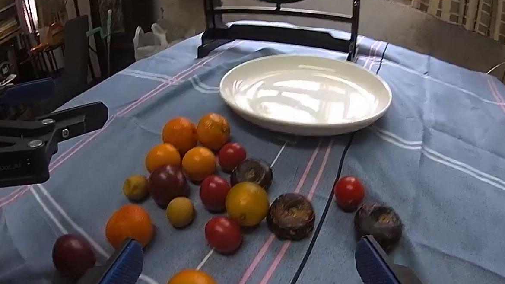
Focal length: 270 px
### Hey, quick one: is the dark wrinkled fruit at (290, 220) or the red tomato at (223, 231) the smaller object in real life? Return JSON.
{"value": "red tomato"}

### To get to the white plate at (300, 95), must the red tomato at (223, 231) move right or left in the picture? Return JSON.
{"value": "right"}

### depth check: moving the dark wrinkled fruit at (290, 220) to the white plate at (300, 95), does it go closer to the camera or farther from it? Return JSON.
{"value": "farther"}

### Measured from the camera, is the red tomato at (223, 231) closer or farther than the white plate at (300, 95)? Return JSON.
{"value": "closer"}

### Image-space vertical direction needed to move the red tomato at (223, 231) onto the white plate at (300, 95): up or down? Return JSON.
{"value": "up"}

